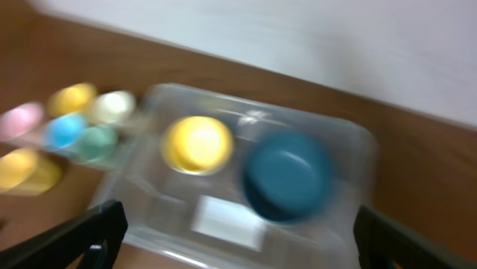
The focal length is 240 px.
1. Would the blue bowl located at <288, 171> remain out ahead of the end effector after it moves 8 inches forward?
yes
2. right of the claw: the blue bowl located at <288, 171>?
yes
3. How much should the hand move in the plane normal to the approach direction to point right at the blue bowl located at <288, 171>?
right by 3.8 inches, down by 7.3 inches
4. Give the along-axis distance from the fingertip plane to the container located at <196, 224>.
roughly 11.4 inches
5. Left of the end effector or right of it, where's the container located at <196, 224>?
left
